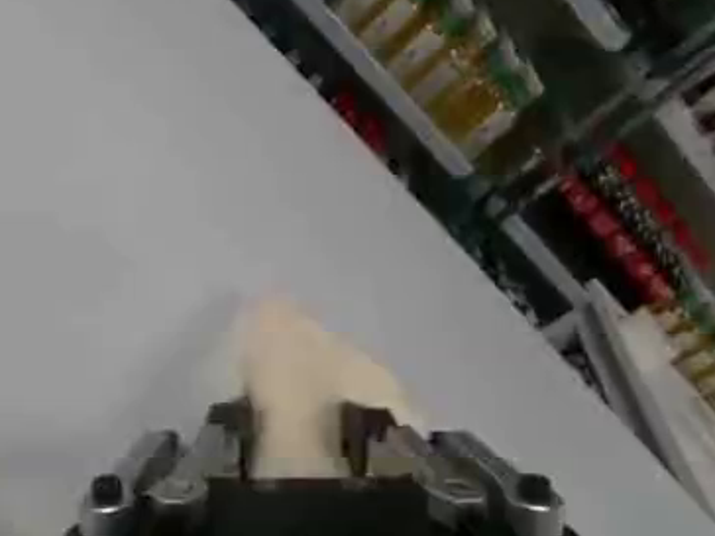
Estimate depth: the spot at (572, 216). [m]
1.461 metres

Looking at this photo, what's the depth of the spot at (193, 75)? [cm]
37.1 centimetres

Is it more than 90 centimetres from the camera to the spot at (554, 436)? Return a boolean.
false

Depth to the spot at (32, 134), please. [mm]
223 millimetres

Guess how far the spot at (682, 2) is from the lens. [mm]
1239 millimetres

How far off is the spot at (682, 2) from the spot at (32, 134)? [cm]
129.9 centimetres

